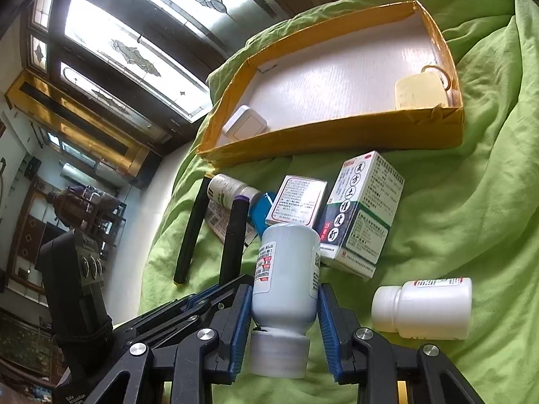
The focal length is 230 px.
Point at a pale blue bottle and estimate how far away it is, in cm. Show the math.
Pixel: (286, 275)
Edges: (252, 296), (317, 302)
Size in pixels = sqrt((317 - 252)^2 + (302 - 296)^2) = 65 px
True size ≈ 3.0 cm
Depth = focal length * true size / size in pixels = 230 * 3.0 / 65 = 10.6 cm
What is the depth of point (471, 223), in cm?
10.0
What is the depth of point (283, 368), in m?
0.088
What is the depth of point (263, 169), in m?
0.246
